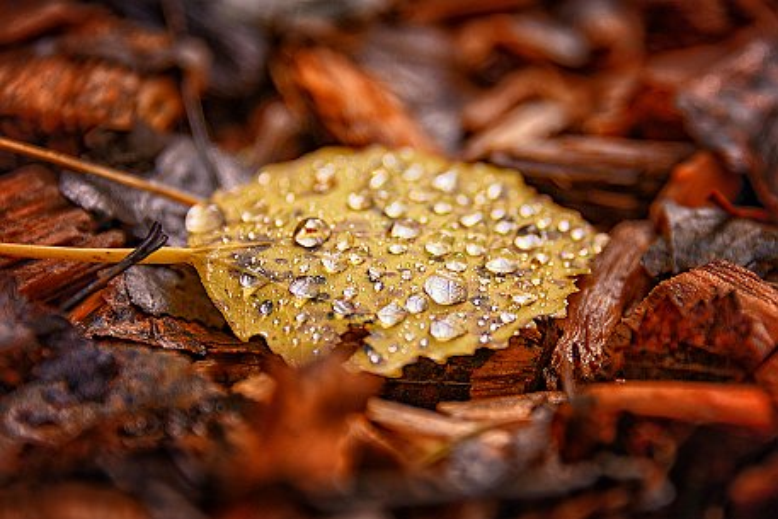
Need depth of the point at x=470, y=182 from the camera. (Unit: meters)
0.161 m.
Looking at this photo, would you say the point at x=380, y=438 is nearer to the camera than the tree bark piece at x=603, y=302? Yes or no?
Yes.
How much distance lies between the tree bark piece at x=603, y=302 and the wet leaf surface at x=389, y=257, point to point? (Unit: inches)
1.0 in.
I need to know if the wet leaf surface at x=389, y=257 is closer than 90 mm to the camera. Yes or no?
No.
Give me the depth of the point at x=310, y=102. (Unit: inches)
7.6 in.
